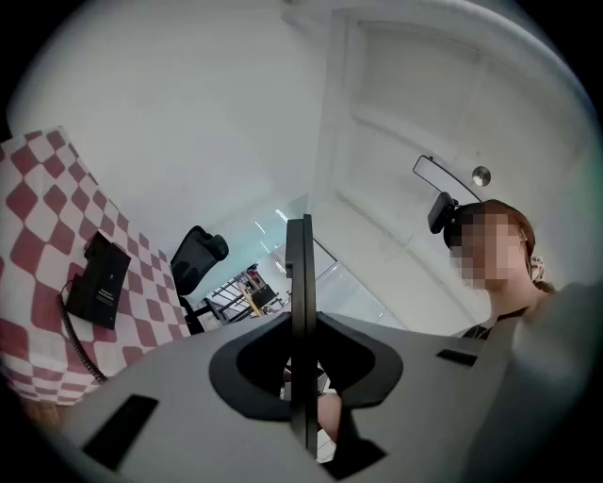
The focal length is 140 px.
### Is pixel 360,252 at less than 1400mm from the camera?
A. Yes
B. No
B

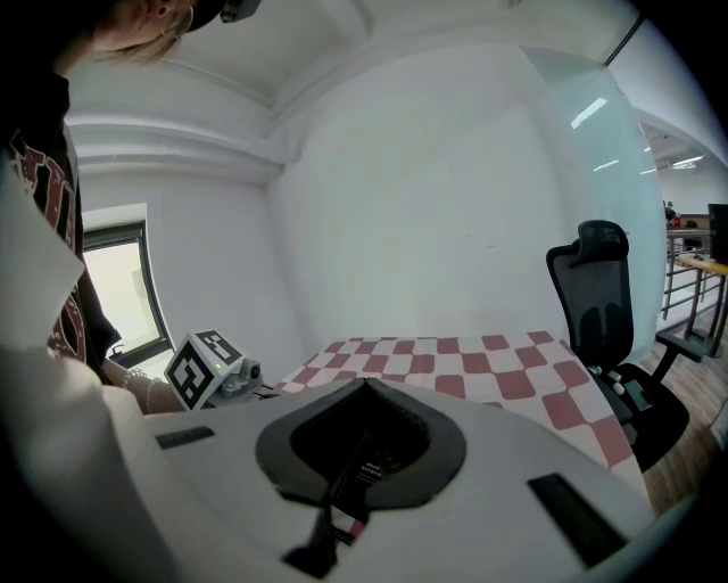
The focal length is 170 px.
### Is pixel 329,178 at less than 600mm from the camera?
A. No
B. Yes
A

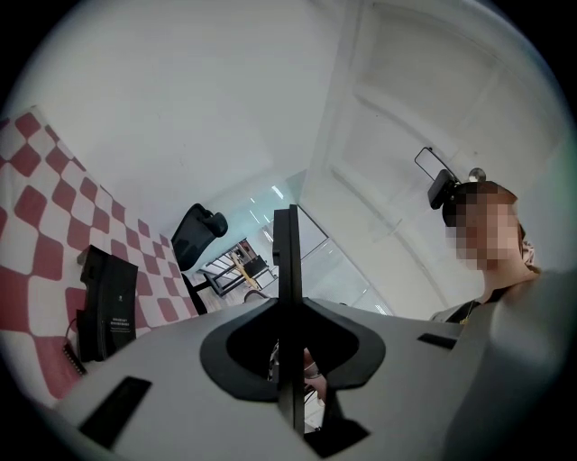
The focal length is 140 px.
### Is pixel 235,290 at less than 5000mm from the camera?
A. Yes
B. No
A

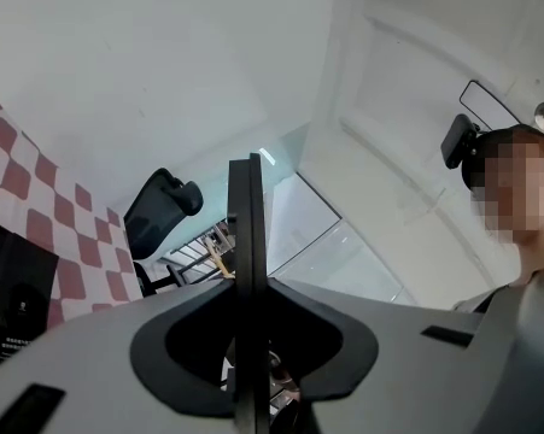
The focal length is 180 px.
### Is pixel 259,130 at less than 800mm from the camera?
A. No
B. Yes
A

